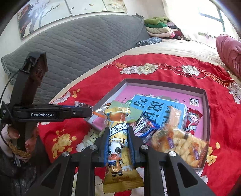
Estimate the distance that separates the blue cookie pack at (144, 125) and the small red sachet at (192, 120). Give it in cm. Around 10.4 cm, point to point.
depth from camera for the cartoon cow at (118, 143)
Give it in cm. It's roughly 9.4 cm from the lens.
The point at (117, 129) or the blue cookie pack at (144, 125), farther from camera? The blue cookie pack at (144, 125) is deeper.
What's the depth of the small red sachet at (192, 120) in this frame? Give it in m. About 0.143 m.
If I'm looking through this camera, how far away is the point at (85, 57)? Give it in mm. Somewhere near 683 mm.
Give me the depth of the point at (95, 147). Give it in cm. 7.8 cm.
